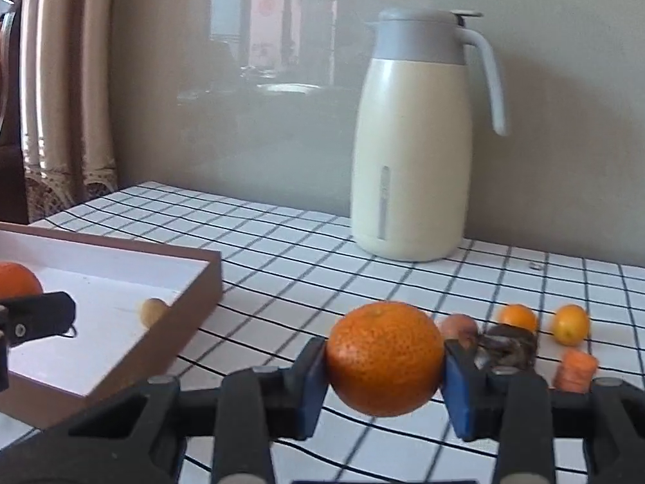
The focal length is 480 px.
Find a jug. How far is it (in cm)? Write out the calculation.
Position in the image: (413, 140)
Edge pixels: (419, 260), (441, 10)
Span in the image = √((441 − 419)² + (260 − 10)²) = 251 px
True span ≈ 26.9 cm
Depth = focal length × true span / span in the image = 480 × 26.9 / 251 = 51.4 cm
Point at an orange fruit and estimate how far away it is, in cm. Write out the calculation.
Position in the image: (384, 352)
Edge pixels: (384, 301), (384, 416)
Span in the image = 416 − 301 = 115 px
True span ≈ 3.2 cm
Depth = focal length × true span / span in the image = 480 × 3.2 / 115 = 13.4 cm
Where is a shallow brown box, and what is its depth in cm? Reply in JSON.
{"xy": [59, 376], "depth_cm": 28.5}
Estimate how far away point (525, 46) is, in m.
0.539
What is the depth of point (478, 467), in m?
0.257
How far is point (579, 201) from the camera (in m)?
0.570
